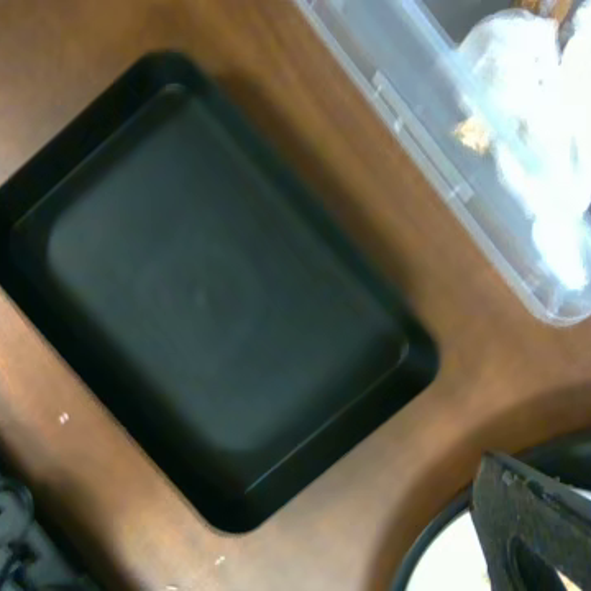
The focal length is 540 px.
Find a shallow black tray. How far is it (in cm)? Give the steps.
Position in the image: (161, 247)
Edge pixels: (62, 132), (342, 454)
Size in the image = √((342 - 62)² + (454 - 132)²) = 427 px
Physical size ≈ 27.8 cm
Distance from the camera = focal length · physical size / size in the image = 540 · 27.8 / 427 = 35.2 cm
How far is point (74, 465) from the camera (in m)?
0.382
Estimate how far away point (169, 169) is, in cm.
36.8
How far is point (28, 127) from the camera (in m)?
0.373
